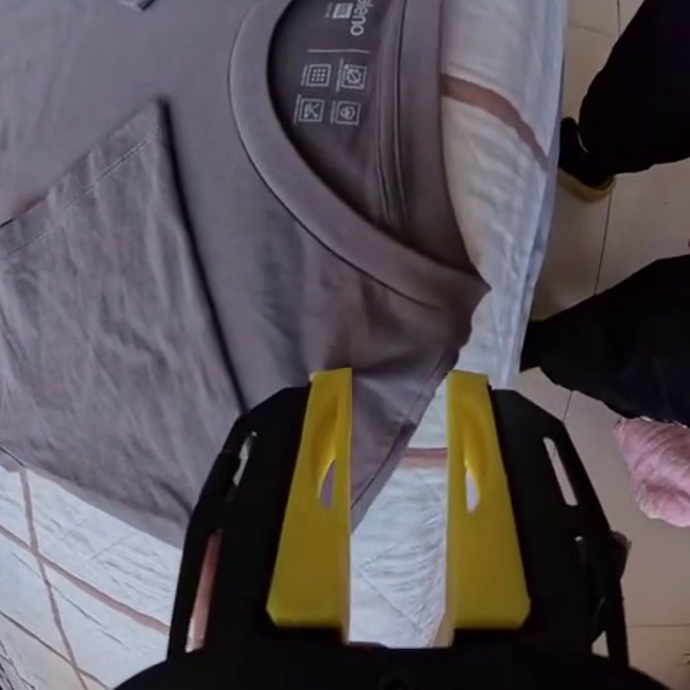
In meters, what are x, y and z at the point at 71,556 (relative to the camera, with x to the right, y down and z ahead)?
(-0.270, 0.195, 0.302)

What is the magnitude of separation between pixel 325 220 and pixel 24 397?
0.29 m

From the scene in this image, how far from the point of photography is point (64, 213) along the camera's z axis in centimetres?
25.2

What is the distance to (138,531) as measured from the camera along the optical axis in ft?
0.91

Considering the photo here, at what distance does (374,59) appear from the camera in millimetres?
200

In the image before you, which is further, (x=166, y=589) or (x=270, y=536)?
(x=166, y=589)

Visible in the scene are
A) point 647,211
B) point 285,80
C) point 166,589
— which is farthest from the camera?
point 647,211

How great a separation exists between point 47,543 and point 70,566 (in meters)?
0.03

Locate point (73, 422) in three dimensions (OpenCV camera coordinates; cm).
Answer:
(-21.2, 5.5, 26.8)

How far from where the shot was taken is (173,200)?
230mm

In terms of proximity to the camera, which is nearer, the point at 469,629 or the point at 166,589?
the point at 469,629

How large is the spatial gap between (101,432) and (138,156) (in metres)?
0.19

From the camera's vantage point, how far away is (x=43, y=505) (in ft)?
0.99

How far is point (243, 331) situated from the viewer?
22.7 cm

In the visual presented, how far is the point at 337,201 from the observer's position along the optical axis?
0.21 metres

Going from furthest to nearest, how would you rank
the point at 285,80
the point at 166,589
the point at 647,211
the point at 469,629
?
the point at 647,211, the point at 166,589, the point at 285,80, the point at 469,629

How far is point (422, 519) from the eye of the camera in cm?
24.1

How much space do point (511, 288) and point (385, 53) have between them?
0.16 m

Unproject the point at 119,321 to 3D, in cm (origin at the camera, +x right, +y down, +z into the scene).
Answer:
(-15.2, -1.8, 24.7)

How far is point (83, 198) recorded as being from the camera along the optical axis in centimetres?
24.7

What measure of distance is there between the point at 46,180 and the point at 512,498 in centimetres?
37.0
